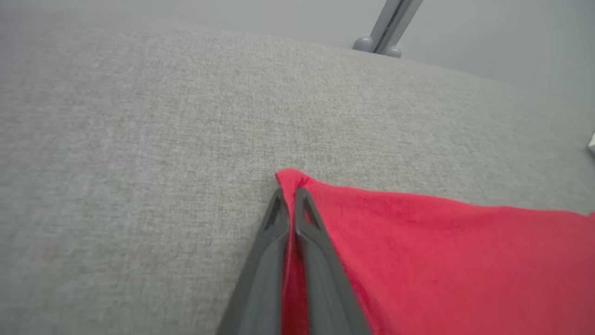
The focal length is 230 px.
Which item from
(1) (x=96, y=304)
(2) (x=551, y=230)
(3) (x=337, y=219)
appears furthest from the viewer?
(2) (x=551, y=230)

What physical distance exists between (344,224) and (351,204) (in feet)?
0.037

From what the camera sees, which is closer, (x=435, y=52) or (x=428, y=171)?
(x=428, y=171)

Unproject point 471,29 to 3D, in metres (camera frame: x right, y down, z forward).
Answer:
(0.372, -0.318, 0.469)

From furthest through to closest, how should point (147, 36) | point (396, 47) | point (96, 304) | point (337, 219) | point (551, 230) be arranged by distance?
point (396, 47) → point (147, 36) → point (551, 230) → point (337, 219) → point (96, 304)

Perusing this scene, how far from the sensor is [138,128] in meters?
0.104

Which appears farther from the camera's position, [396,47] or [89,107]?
[396,47]

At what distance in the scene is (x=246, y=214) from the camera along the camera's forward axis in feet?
0.308

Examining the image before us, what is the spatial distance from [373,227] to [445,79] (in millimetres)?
204

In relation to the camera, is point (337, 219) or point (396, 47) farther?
point (396, 47)

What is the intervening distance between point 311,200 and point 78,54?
0.158m

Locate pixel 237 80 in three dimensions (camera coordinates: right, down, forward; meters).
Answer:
(-0.038, -0.059, 0.140)

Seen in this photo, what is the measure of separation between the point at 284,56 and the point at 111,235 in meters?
0.155

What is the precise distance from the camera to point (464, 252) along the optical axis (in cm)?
10.5

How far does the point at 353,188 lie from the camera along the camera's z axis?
114 mm

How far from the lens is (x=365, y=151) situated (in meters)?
0.130

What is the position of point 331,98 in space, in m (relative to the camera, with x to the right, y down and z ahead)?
(0.022, -0.052, 0.151)

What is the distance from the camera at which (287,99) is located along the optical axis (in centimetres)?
13.9

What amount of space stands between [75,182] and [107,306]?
5.1 cm

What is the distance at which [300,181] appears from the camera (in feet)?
0.345

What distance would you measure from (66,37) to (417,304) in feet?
0.781

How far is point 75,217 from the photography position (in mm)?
78

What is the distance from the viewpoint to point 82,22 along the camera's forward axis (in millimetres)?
142
